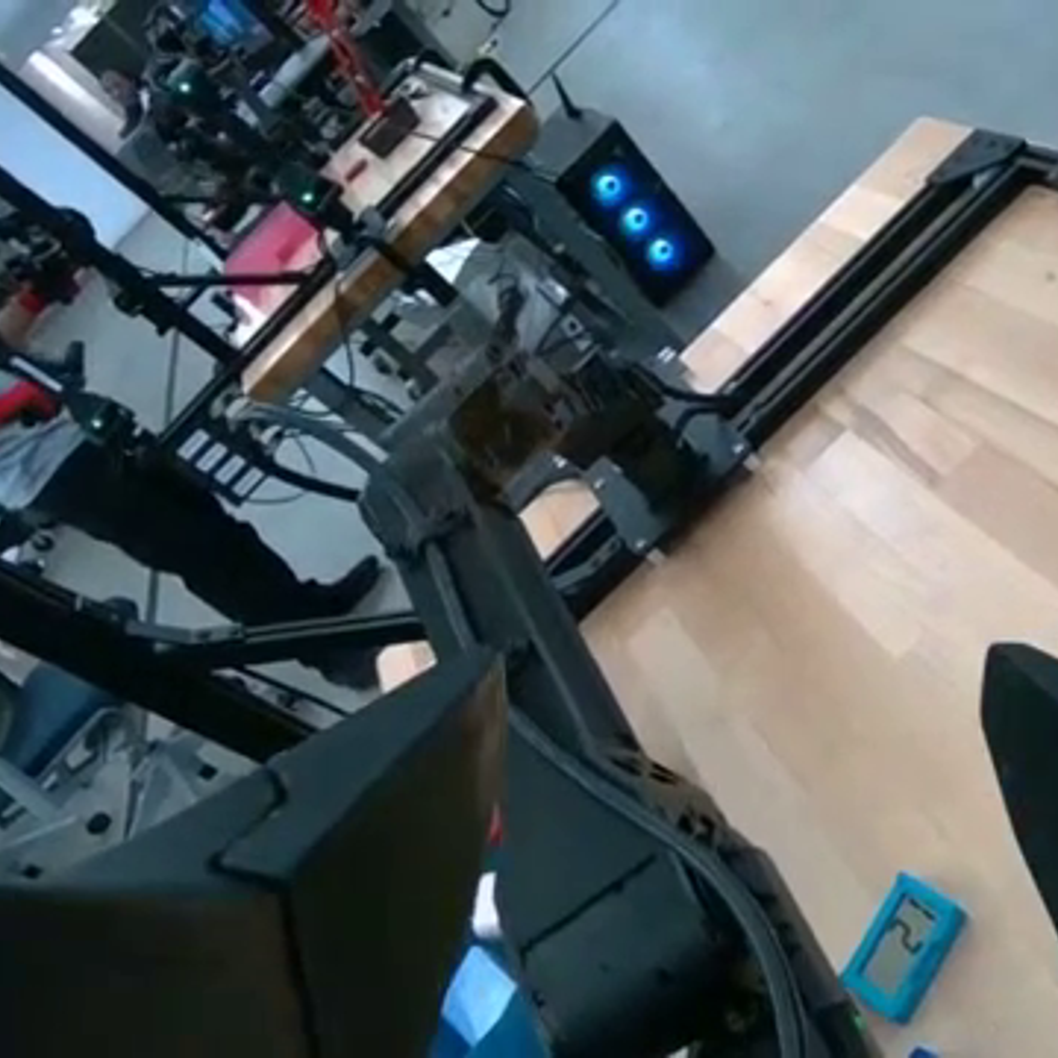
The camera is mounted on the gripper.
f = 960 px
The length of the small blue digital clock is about 62 mm.
